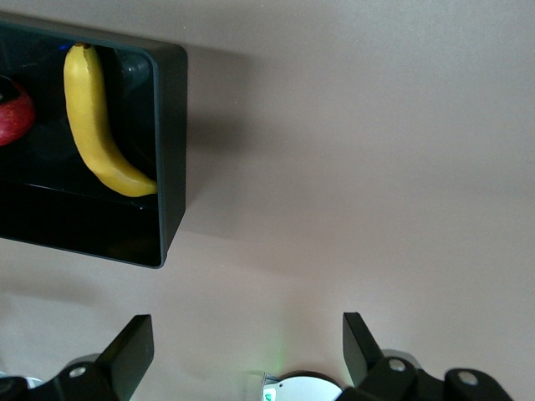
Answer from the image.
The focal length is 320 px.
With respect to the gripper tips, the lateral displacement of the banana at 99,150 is one hundred eighty-seven millimetres left.
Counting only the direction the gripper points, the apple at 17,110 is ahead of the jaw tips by two hundred twenty-two millimetres.
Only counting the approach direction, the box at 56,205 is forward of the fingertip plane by two hundred eighty-three millimetres.
